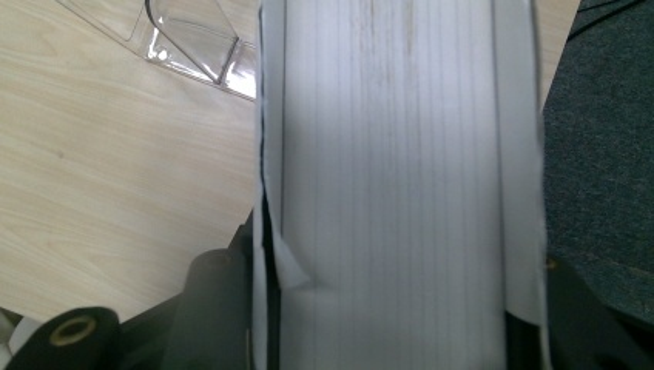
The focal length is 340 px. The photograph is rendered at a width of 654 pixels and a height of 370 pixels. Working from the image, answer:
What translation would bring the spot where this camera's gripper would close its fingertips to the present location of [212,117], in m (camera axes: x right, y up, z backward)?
(-0.111, 0.066, -0.186)

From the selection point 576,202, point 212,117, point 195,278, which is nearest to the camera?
point 195,278

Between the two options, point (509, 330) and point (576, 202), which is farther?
point (576, 202)

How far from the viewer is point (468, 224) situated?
7.0cm

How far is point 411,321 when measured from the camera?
0.070 meters

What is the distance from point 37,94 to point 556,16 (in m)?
0.466

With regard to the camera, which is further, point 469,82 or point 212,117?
point 212,117

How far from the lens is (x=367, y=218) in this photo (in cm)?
7.1

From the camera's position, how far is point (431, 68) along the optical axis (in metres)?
0.071

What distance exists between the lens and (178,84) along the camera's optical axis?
30.0 centimetres

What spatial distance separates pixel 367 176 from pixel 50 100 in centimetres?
36.1

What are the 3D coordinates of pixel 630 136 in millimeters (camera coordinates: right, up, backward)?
(828, 131, -908)

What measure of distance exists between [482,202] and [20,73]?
409 mm

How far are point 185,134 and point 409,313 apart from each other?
28.0 centimetres

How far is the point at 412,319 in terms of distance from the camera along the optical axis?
70 mm

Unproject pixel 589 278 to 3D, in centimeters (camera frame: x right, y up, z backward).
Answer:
(72.3, -25.8, -91.2)

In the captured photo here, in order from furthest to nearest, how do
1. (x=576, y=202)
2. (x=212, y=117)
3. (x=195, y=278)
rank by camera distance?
(x=576, y=202) > (x=212, y=117) > (x=195, y=278)

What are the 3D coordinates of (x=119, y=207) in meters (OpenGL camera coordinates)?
(-0.188, -0.021, -0.302)

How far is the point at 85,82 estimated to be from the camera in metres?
0.305

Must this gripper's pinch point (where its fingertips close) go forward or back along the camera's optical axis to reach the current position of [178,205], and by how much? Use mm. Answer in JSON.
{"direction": "forward", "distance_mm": 187}

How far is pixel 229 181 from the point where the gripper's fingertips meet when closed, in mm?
208

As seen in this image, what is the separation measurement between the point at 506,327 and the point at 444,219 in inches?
0.99

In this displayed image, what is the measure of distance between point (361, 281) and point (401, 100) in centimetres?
3.9

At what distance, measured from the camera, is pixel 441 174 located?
0.071m

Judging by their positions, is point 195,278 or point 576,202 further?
point 576,202

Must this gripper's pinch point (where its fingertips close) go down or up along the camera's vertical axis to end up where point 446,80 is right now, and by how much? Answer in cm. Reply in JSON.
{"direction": "up", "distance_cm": 2.9}

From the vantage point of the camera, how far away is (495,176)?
0.070m
